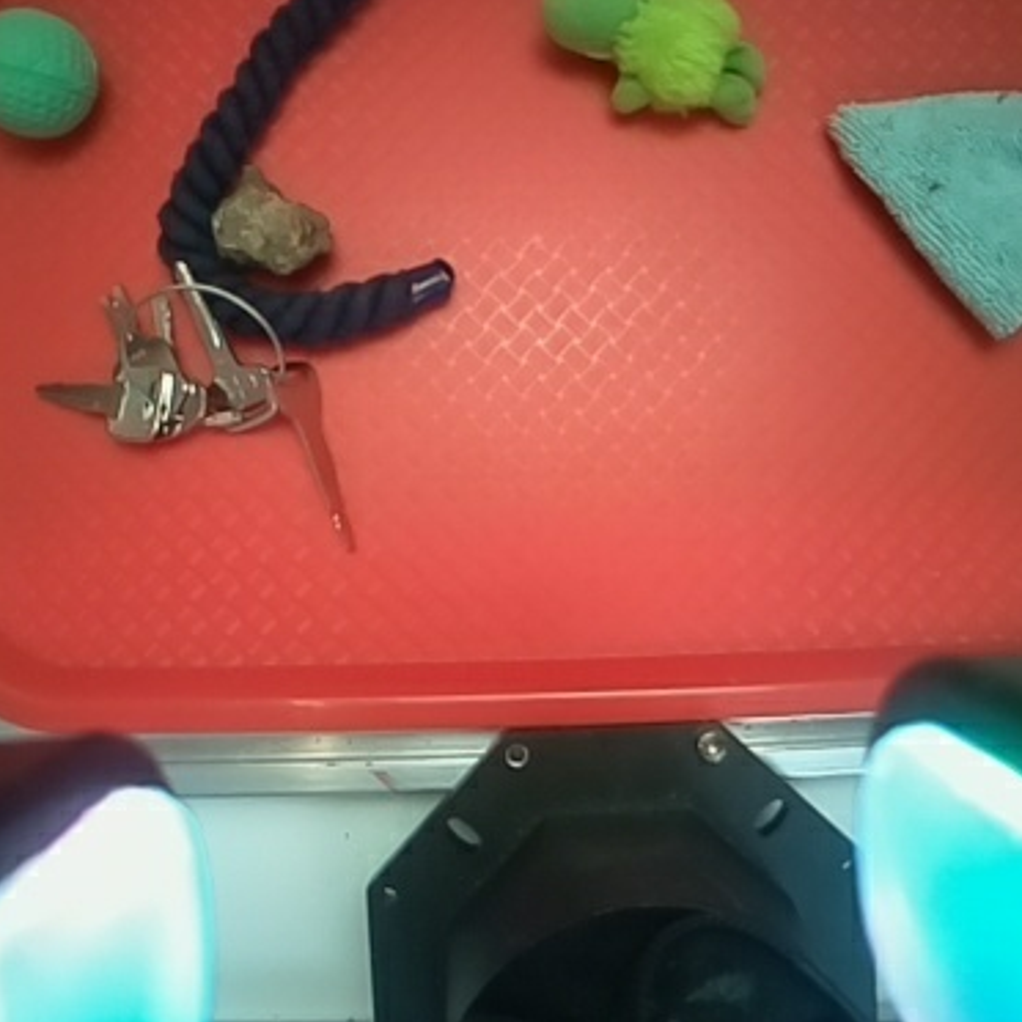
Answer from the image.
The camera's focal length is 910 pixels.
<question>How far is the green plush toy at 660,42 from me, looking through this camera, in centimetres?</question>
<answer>28.1 cm.</answer>
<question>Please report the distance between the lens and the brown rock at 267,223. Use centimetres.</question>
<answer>27.6 cm.</answer>
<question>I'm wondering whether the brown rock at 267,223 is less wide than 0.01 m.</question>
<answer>No.</answer>
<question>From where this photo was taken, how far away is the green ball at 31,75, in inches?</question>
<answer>11.1 in.</answer>
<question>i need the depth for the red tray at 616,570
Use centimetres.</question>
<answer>29.9 cm.</answer>
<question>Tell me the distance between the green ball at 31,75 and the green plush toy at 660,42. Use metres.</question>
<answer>0.202 m.</answer>
